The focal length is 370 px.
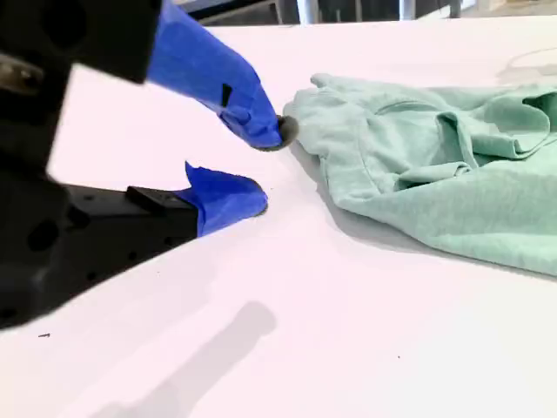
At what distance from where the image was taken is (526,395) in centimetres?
10.3

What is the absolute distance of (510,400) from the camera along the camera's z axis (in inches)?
4.04

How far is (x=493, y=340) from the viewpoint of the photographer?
0.12 meters

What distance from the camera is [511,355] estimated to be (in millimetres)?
113

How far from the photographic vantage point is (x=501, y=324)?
4.83 inches

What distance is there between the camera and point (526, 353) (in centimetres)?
11.3
